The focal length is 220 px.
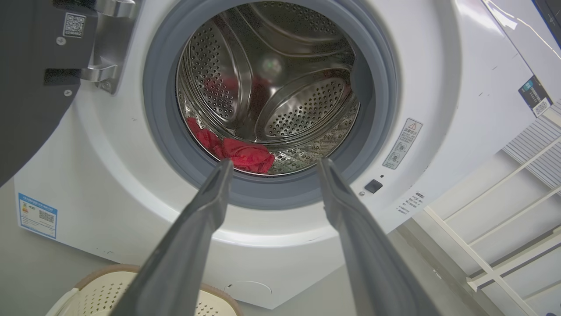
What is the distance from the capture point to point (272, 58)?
0.611 m

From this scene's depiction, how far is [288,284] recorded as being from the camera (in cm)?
50.0

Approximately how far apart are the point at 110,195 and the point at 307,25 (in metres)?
0.580

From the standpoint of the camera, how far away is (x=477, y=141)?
30.0 centimetres

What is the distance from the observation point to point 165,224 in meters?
0.380

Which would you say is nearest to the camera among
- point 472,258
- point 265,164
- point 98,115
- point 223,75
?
point 98,115

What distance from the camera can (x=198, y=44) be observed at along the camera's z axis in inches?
23.58

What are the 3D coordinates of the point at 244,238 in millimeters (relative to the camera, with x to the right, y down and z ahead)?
(-67, 167, 418)

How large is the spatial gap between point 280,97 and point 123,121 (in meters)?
0.456

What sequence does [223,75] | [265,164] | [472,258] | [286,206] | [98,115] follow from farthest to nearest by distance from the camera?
[472,258] > [223,75] > [265,164] > [286,206] > [98,115]

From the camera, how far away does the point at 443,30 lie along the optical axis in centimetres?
23.5

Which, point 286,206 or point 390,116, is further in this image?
point 286,206

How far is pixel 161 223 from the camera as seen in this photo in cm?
37.9

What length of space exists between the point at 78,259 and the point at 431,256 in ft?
7.880

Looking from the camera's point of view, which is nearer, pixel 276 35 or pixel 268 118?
pixel 276 35

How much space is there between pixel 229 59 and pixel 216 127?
218 mm

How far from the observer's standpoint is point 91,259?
1.478ft

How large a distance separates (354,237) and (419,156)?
0.321 metres

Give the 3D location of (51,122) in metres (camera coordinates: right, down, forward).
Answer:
(-0.246, -0.033, 0.223)

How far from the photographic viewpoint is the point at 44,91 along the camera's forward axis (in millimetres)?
196

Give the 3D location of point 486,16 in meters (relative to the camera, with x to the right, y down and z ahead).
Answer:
(0.226, -0.149, 0.220)

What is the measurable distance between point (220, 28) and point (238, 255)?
0.565 m

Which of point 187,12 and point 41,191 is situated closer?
point 187,12
